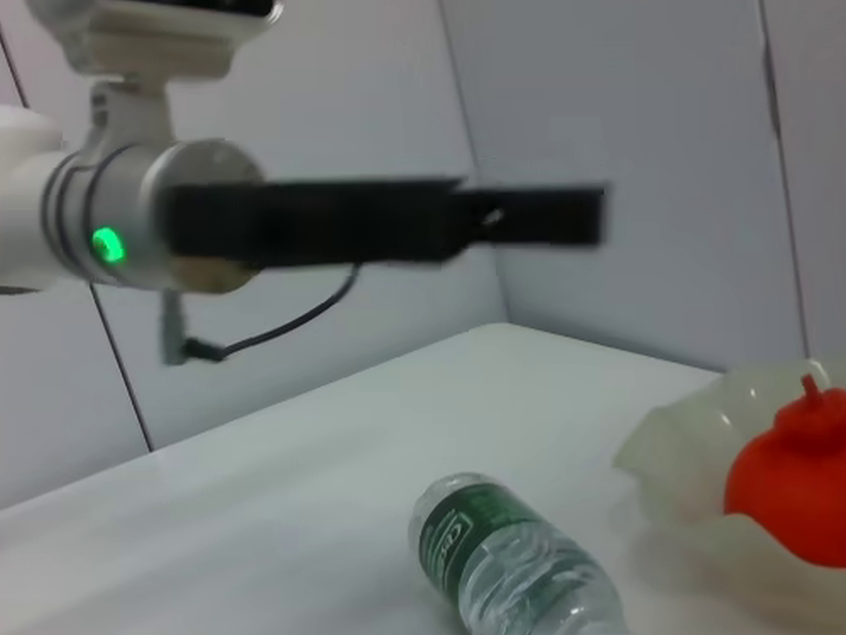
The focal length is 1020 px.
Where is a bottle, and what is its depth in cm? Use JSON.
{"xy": [532, 596], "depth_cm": 41.0}
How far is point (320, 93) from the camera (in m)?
0.881
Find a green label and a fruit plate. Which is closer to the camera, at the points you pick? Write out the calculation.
Green label: at (479, 510), depth ≈ 46.9 cm
Fruit plate: at (679, 452), depth ≈ 51.8 cm
Depths: 46.9 < 51.8
Answer: green label
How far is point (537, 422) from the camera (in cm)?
72.0
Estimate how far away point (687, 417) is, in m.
0.538
